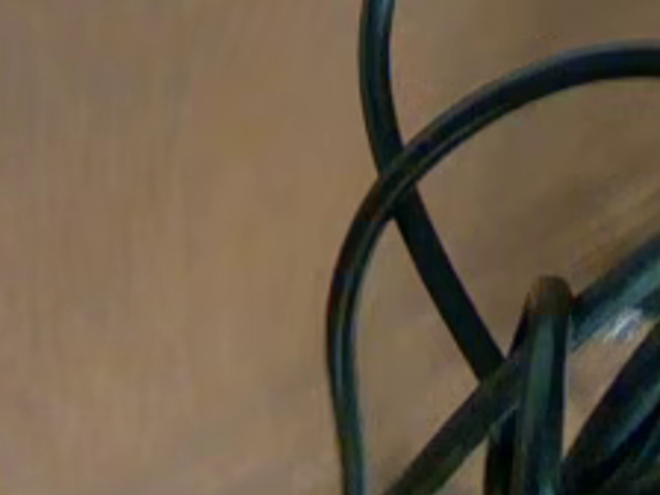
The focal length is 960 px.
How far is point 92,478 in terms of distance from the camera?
10.59 inches

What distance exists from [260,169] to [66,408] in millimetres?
79

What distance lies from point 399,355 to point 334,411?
23mm

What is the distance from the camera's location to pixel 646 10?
10.52 inches

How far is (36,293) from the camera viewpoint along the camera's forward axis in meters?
0.272

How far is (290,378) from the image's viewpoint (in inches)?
10.52

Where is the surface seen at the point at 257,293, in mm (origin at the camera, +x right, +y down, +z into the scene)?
(-17, 12, 269)

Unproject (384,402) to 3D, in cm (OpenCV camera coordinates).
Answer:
(1.6, 4.2, 26.5)

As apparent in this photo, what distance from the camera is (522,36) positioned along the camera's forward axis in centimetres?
26.9

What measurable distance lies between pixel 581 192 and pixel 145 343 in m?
0.124

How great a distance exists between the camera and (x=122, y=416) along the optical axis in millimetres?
269

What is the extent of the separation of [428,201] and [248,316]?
5.7cm

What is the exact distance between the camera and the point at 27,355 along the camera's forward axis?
10.70 inches

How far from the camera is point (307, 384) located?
0.876ft

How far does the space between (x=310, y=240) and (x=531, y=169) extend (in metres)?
0.064

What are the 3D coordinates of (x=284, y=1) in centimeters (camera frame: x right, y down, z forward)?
(-1.1, -6.8, 27.3)

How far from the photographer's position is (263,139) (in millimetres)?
272
